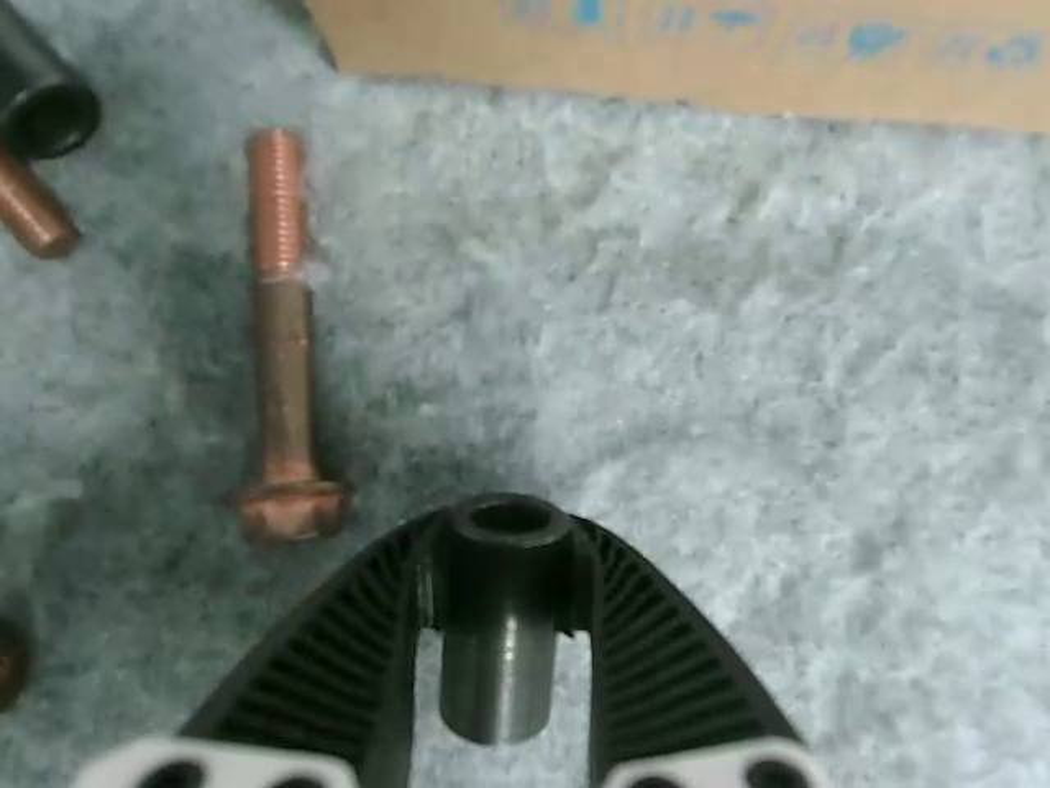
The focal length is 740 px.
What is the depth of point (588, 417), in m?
0.14
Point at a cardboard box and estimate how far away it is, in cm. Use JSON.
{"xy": [942, 61], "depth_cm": 12.0}
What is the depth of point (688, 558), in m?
0.13
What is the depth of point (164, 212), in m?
0.14
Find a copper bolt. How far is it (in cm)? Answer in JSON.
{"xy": [292, 504], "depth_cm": 12.2}
